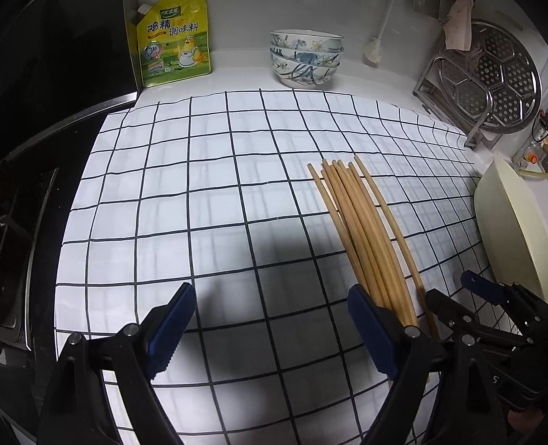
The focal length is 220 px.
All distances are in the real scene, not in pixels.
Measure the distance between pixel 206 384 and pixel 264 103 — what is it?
304mm

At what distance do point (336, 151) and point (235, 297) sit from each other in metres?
0.192

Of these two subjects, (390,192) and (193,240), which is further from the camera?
(390,192)

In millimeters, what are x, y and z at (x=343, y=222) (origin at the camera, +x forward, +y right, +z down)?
(192, 63, 0)

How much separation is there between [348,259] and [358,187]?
0.081 metres

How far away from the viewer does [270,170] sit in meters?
0.211

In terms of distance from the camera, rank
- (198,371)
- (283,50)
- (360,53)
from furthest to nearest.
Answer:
(360,53)
(283,50)
(198,371)

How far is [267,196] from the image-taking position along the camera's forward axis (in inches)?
7.66

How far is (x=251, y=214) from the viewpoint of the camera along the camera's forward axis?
0.183m

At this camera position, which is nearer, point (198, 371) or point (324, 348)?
point (198, 371)

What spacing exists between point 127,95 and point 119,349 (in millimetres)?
382

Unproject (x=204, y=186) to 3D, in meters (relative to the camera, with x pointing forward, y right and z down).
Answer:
(0.191, -0.063, -0.033)

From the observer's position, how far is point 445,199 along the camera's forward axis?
0.239m

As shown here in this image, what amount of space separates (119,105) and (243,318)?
368mm

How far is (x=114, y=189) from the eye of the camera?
0.566 ft

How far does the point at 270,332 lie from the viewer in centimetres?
13.8

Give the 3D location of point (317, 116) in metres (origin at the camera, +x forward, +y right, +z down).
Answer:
(0.268, 0.059, -0.143)

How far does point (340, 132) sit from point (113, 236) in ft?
0.922

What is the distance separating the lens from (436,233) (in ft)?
0.672

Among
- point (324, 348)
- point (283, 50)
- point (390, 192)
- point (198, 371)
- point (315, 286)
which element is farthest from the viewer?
point (283, 50)

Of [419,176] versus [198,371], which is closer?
[198,371]

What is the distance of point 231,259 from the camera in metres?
0.161

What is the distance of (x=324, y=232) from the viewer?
0.604 feet
